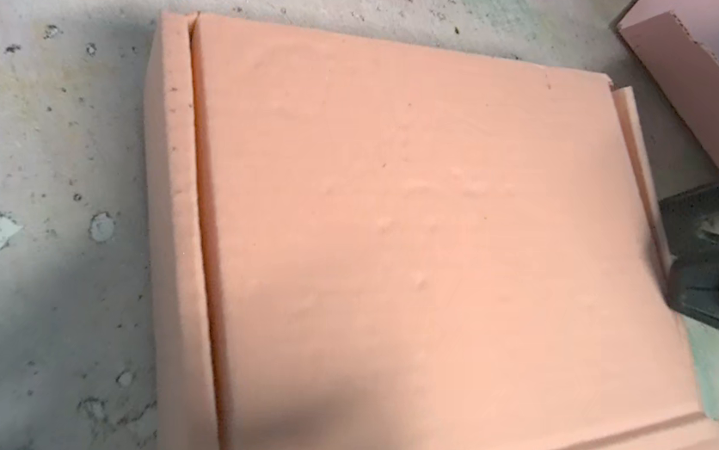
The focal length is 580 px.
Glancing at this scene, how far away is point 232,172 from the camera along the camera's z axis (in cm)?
12.1

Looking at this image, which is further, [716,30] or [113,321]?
[716,30]

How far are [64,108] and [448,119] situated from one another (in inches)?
4.10

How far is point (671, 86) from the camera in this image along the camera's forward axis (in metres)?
0.28

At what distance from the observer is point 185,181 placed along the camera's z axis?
0.384 feet

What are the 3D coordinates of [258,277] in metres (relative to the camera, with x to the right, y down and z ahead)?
(-0.022, 0.010, 0.118)

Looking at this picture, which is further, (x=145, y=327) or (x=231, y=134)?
(x=145, y=327)

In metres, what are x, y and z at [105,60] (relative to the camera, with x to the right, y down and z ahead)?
(-0.074, -0.044, 0.156)

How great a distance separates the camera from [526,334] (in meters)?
0.15

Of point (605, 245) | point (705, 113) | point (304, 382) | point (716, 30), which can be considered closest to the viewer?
point (304, 382)

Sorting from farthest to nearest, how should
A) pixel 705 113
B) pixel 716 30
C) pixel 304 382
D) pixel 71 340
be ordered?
pixel 716 30 → pixel 705 113 → pixel 71 340 → pixel 304 382

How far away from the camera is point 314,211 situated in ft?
0.42

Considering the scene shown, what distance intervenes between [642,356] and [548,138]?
6.2 centimetres

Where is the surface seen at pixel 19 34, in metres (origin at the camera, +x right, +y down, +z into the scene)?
(-0.093, -0.048, 0.146)

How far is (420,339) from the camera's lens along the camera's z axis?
0.14 m

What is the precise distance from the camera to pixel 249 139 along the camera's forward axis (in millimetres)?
125

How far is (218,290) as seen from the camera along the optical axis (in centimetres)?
11.4

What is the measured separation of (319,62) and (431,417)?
0.08 metres

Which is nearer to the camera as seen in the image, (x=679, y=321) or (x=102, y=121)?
(x=102, y=121)

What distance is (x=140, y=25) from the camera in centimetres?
16.3

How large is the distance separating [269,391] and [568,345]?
0.276 feet
